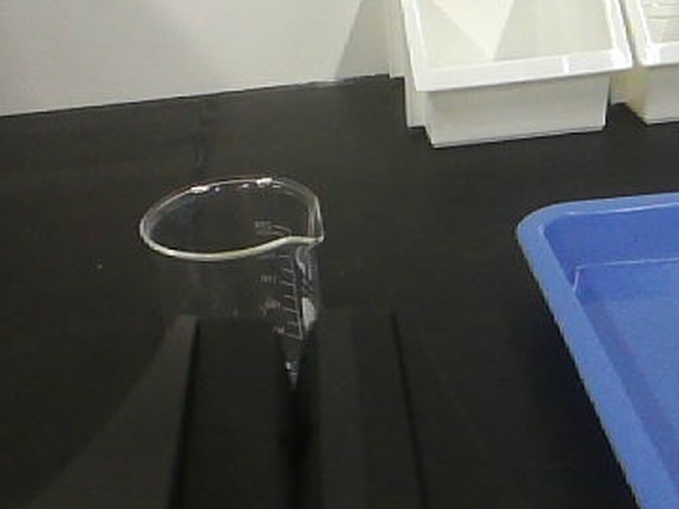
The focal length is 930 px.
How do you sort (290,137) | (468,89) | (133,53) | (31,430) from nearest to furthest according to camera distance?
(31,430), (468,89), (290,137), (133,53)

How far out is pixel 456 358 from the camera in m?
0.461

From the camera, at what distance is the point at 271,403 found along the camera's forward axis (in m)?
0.097

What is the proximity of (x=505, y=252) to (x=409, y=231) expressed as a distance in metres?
0.064

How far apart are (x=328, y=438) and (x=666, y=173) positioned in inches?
22.95

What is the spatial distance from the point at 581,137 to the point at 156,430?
2.109 feet

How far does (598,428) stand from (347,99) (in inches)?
18.86

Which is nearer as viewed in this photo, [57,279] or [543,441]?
[543,441]

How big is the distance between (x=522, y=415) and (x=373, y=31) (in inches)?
21.01

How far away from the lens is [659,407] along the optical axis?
412 mm

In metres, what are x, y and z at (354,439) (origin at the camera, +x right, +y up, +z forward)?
(0.001, -0.017, 0.090)

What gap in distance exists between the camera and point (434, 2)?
848 millimetres

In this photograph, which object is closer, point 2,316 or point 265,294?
point 265,294

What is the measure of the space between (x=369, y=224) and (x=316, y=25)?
33.6cm

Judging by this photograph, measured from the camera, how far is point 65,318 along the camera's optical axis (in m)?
0.528

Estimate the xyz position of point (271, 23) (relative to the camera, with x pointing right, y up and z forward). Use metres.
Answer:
(-0.065, 0.217, 0.862)

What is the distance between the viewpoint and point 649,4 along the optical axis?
2.807ft

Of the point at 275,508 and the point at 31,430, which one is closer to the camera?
the point at 275,508

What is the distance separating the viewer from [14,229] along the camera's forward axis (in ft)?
2.104

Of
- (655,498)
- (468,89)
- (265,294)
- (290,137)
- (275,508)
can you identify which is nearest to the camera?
(275,508)

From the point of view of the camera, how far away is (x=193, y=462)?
0.089m

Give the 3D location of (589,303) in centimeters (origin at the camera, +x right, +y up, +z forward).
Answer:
(12.5, -2.4, 48.7)

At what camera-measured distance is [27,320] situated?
1.736 ft
